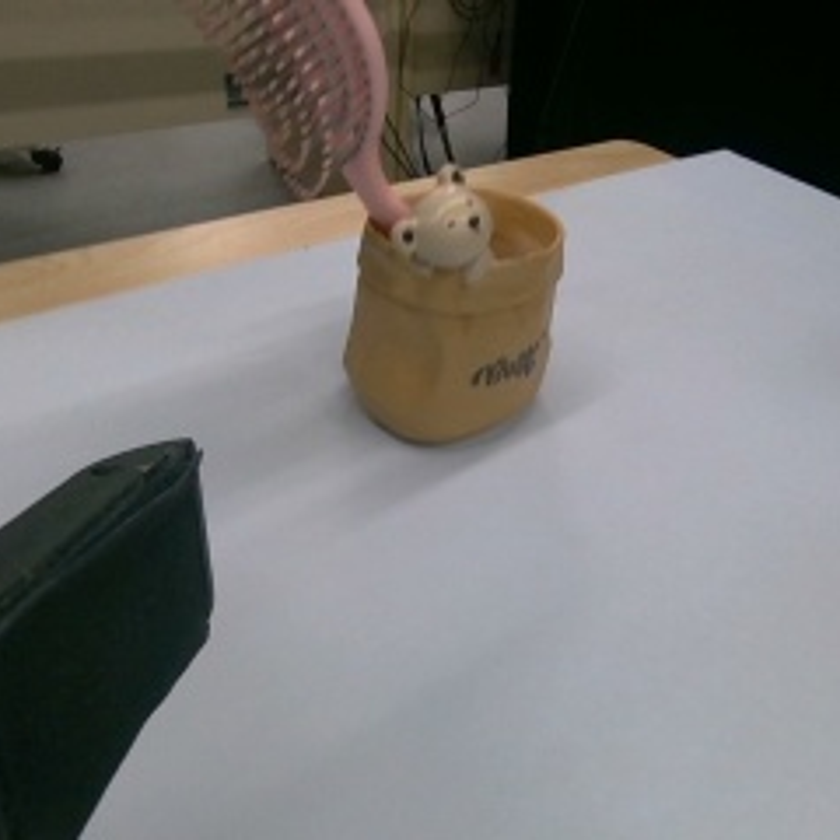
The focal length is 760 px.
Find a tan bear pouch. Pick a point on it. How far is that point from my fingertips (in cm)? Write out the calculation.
Where the fingertips would meet: at (559, 471), depth ≈ 11.4 cm
Tan bear pouch: at (449, 334), depth ≈ 27.1 cm
Forward = object depth - fingertip depth = 27.1 - 11.4 = 15.7 cm
Right of the fingertips ≈ -2.6 cm
Down from the fingertips ≈ -3.8 cm
Distance = √(forward² + right² + down²) = √(15.7² + (-2.6)² + (-3.8)²) = 16.4 cm
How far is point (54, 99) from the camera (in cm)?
123.3
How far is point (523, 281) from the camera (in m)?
0.274
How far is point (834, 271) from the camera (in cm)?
47.9
